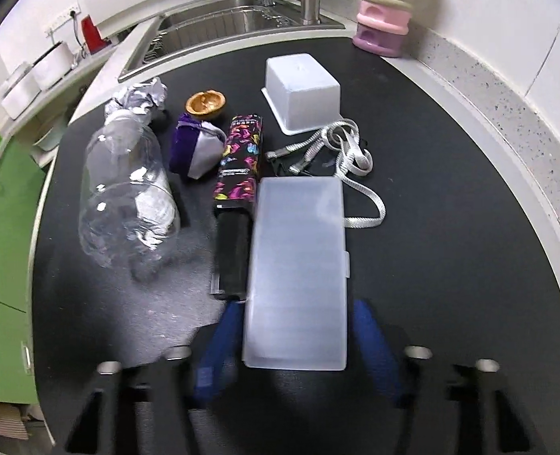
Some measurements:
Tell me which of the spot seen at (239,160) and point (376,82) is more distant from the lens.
point (376,82)
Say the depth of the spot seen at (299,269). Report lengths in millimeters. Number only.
119
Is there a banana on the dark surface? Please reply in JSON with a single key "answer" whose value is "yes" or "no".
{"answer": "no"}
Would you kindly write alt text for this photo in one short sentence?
A robot gripper reaches towards assorted small items on a dark surface near a sink.
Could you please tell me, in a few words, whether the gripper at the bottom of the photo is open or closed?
It is open.
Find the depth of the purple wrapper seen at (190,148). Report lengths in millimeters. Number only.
147
